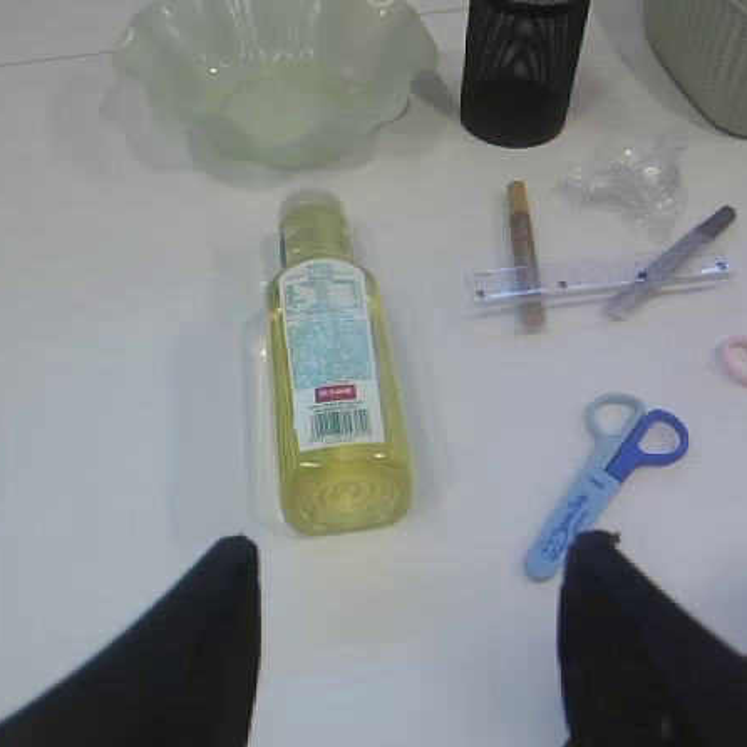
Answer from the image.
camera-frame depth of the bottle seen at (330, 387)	37.0 cm
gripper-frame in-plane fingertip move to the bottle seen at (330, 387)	3.3 cm left, 6.6 cm down
